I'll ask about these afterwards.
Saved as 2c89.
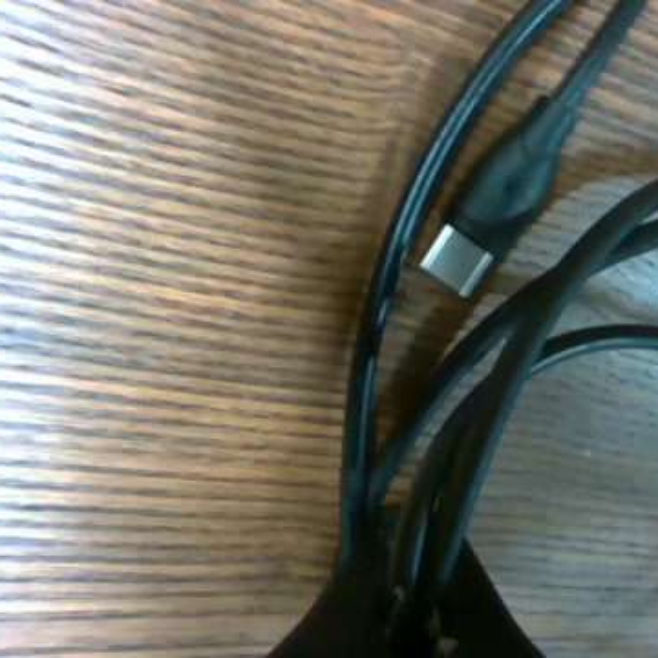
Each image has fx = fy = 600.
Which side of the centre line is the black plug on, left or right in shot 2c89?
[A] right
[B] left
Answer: [A]
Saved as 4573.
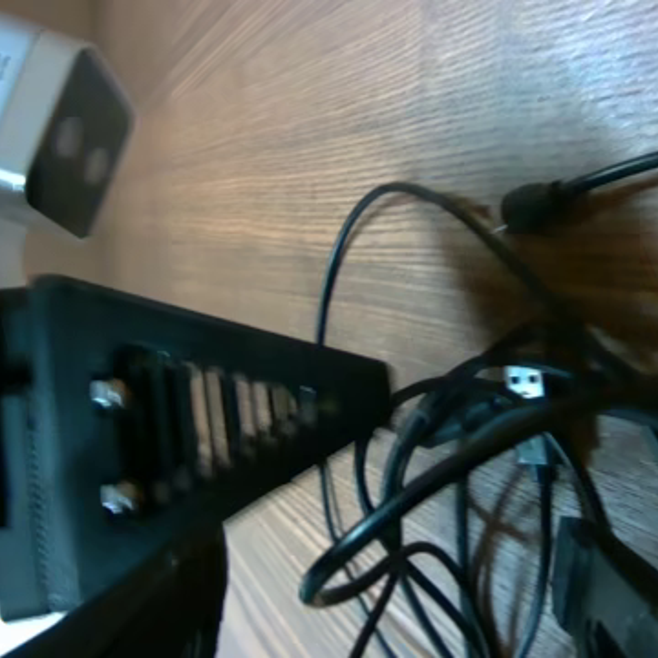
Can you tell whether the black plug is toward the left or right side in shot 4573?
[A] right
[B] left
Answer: [A]
